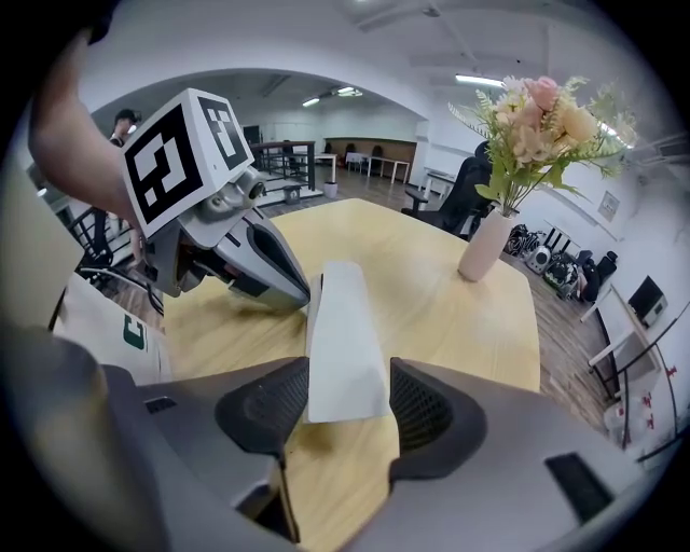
dist the spot at pixel [378, 168] to the spot at pixel [249, 199] (centimetres) = 617.9
shallower of the spot at pixel [342, 230] and the spot at pixel [228, 218] = spot at pixel [228, 218]
proximity winner the spot at pixel [480, 307] vs the spot at pixel [334, 370] = spot at pixel [334, 370]
more distant: the spot at pixel [378, 168] or the spot at pixel [259, 202] = spot at pixel [378, 168]
estimated depth of the spot at pixel [249, 199] (centimetres) = 12.3
dist the spot at pixel [334, 370] to the spot at pixel [342, 230] (centimetres) = 31.3
direct distance the spot at pixel [228, 218]–the spot at pixel [259, 202] (centimetres) = 312.0
